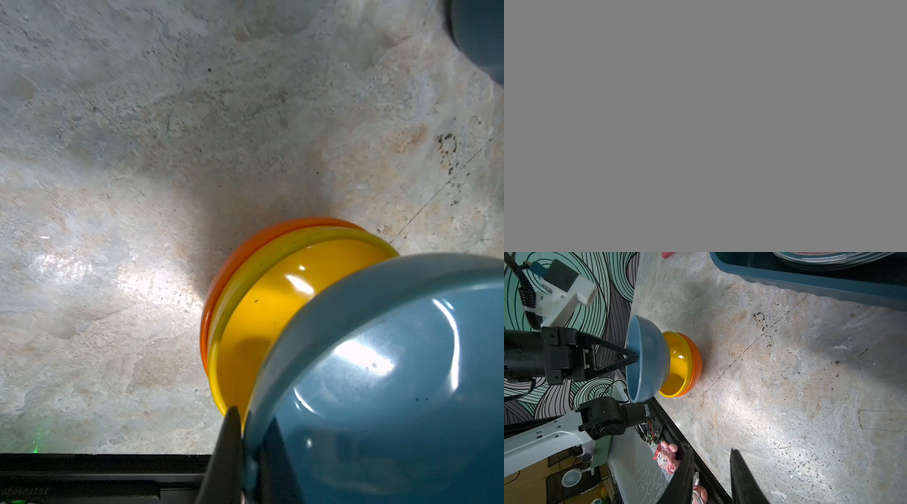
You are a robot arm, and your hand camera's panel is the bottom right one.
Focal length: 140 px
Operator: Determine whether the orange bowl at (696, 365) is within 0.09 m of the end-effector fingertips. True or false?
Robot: false
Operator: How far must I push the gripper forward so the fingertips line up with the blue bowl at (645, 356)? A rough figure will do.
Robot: 0.11 m from the fingertips.
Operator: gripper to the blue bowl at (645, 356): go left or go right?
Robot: Going by the photo, left.
